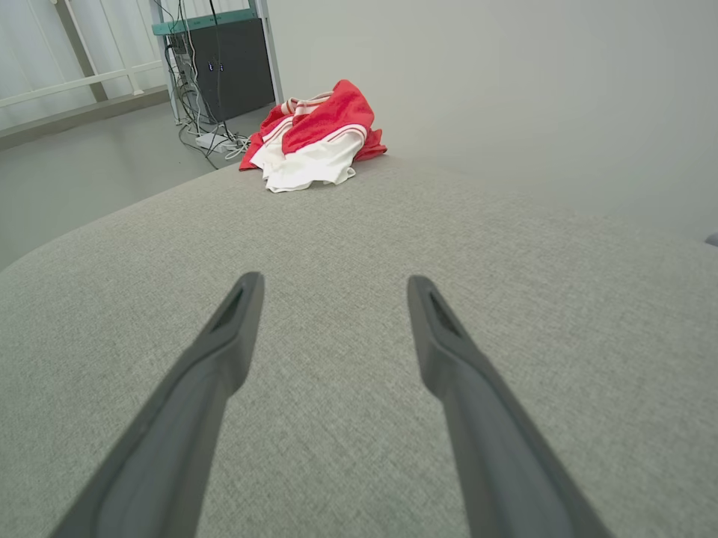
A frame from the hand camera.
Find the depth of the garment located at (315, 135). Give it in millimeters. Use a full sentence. The z-distance from the camera to the garment located at (315, 135) is 457 millimeters.
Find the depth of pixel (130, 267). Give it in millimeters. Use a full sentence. The z-distance from the camera to pixel (130, 267) is 307 millimeters.
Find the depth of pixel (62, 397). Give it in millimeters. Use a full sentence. The z-distance from the camera to pixel (62, 397) is 211 millimeters.
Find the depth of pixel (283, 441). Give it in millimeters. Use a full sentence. The z-distance from the camera to pixel (283, 441) is 174 millimeters.
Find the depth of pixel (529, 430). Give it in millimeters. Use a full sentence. The z-distance from the camera to pixel (529, 430) is 67 millimeters.
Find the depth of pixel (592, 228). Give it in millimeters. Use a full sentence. The z-distance from the camera to pixel (592, 228) is 313 millimeters.
